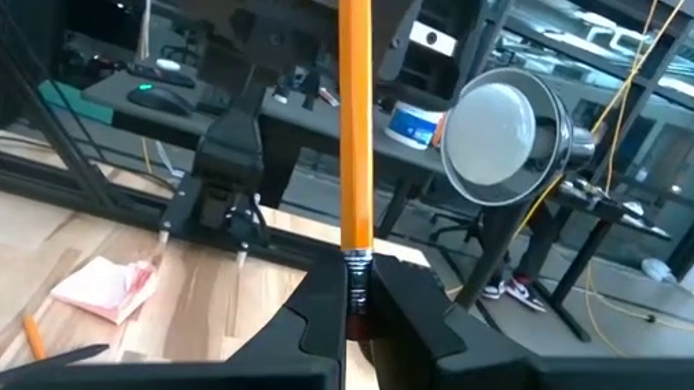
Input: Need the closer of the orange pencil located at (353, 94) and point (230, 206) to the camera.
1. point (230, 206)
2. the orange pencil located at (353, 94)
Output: 2. the orange pencil located at (353, 94)
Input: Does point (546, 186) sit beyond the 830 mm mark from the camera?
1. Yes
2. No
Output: 2. No
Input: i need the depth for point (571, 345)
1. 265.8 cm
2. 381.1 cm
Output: 1. 265.8 cm
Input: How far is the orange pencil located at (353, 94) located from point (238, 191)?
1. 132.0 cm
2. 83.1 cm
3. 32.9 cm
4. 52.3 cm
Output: 4. 52.3 cm
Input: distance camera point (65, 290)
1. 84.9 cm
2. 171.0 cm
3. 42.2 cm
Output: 3. 42.2 cm
